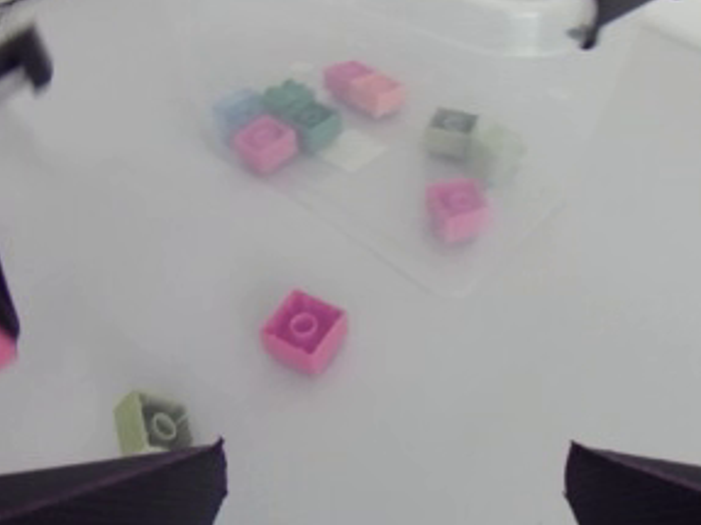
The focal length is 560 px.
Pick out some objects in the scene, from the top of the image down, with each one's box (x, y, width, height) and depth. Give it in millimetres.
- teal toy brick: [467, 122, 58, 64], 230 mm
- teal toy brick: [115, 391, 76, 63], 226 mm

